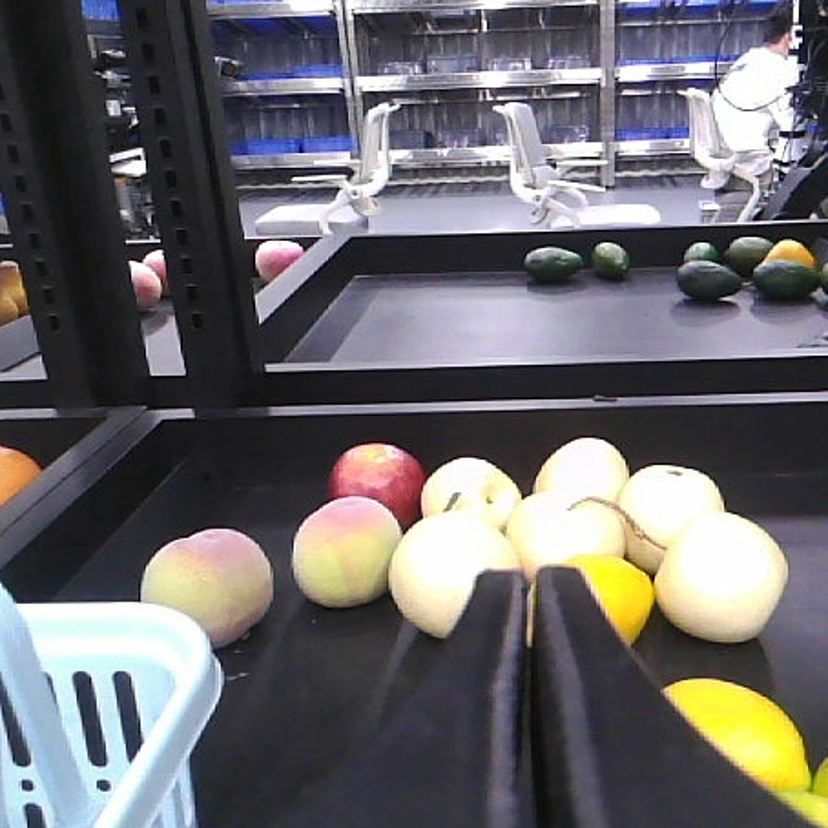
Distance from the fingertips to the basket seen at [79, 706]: 12.6 inches.
